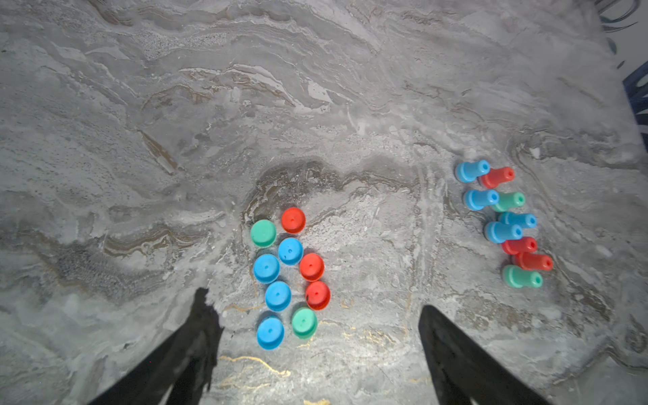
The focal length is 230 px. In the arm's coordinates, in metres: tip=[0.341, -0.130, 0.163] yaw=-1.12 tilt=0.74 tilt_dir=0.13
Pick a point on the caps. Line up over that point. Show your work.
Caps: pixel (278, 296)
Going straight down, the gripper lands at: (280, 276)
Offset right in the picture ~ -0.002 m
Offset up in the picture ~ -0.017 m
Picture right, in the arm's axes = (cos(yaw), sin(yaw)) = (cos(-1.12), sin(-1.12)) = (0.436, -0.900)
Picture up, in the arm's axes = (-sin(yaw), cos(yaw)) = (0.900, 0.436)
Move = offset right * picture right + offset up * picture up = -0.002 * (0.436, -0.900) + (-0.017) * (0.900, 0.436) = (-0.016, -0.006) m
New position = tip + move = (0.341, -0.130) + (-0.016, -0.006) = (0.325, -0.136) m
Distance to move = sqrt((-0.016)**2 + (-0.006)**2) = 0.017 m
Lined up before the move (within 0.02 m)? 0.017 < 0.02, so yes
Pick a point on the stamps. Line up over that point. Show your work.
Stamps: pixel (503, 230)
Going straight down, the gripper lands at: (280, 276)
Offset right in the picture ~ 0.271 m
Offset up in the picture ~ 0.044 m
Picture right, in the arm's axes = (cos(yaw), sin(yaw)) = (cos(-1.12), sin(-1.12)) = (0.436, -0.900)
Picture up, in the arm's axes = (-sin(yaw), cos(yaw)) = (0.900, 0.436)
Move = offset right * picture right + offset up * picture up = 0.271 * (0.436, -0.900) + 0.044 * (0.900, 0.436) = (0.158, -0.225) m
New position = tip + move = (0.341, -0.130) + (0.158, -0.225) = (0.499, -0.355) m
Distance to move = sqrt(0.158**2 + (-0.225)**2) = 0.275 m
Lined up before the move (within 0.02 m)? 0.275 >= 0.02, so no
